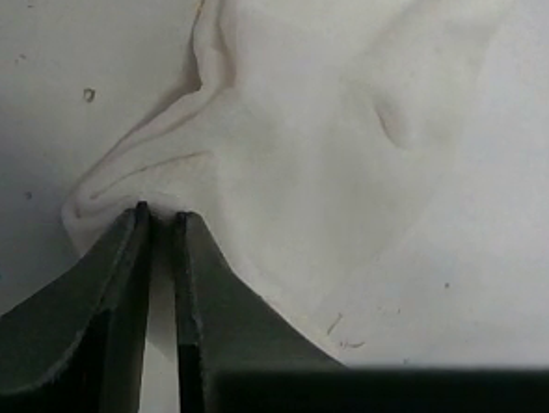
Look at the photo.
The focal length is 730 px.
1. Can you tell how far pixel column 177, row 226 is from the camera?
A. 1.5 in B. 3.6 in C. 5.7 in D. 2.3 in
C. 5.7 in
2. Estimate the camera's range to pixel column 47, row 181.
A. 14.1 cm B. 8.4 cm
A. 14.1 cm
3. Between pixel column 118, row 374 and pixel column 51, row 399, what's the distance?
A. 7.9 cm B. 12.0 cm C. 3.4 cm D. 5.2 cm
D. 5.2 cm
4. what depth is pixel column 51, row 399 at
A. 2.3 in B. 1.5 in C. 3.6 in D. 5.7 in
A. 2.3 in
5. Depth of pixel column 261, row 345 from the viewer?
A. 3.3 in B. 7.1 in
A. 3.3 in
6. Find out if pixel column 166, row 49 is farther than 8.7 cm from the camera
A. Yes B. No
A. Yes
